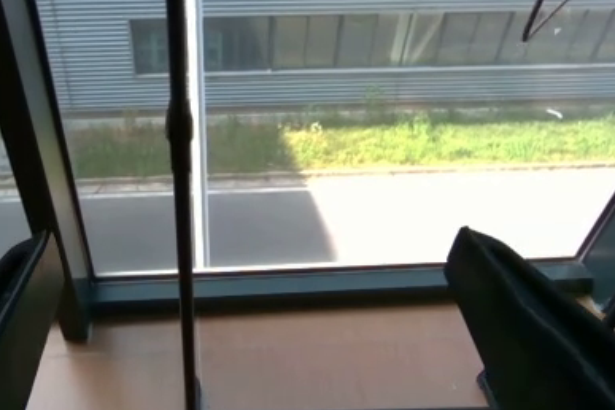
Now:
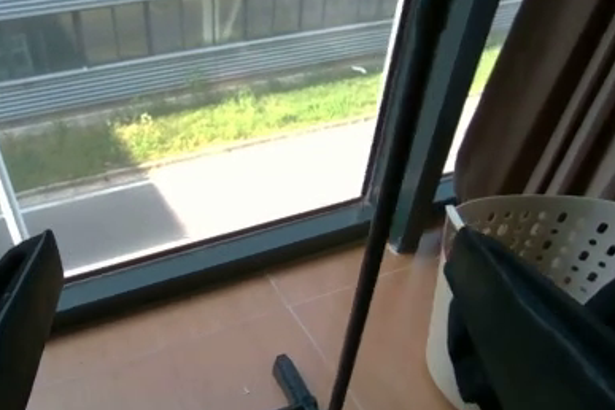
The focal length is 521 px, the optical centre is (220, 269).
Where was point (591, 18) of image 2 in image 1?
out of view
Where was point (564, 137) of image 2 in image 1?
out of view
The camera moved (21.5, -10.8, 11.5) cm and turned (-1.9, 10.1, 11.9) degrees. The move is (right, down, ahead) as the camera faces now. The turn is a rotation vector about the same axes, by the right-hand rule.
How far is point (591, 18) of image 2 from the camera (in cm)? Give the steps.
Match in image 1: out of view, so can't triangulate
Depth ~ 67.3 cm
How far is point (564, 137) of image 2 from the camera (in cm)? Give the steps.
Match in image 1: out of view, so can't triangulate
Depth ~ 76.3 cm
